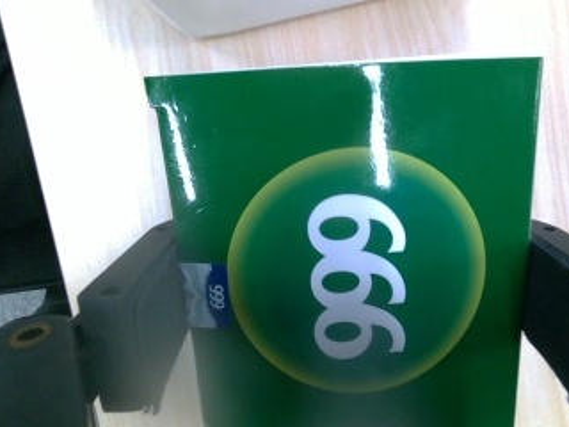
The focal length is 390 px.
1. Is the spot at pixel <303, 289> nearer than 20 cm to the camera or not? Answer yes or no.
yes
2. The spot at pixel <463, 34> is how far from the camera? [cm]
18.7 cm
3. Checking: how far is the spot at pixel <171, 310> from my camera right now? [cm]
8.3 cm
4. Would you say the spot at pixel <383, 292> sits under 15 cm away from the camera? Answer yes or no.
yes
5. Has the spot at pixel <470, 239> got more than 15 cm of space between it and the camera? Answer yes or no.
no
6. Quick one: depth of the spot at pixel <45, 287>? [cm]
37.9 cm
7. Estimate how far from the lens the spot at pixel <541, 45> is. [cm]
18.2 cm
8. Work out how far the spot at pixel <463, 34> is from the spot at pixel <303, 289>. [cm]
17.3 cm
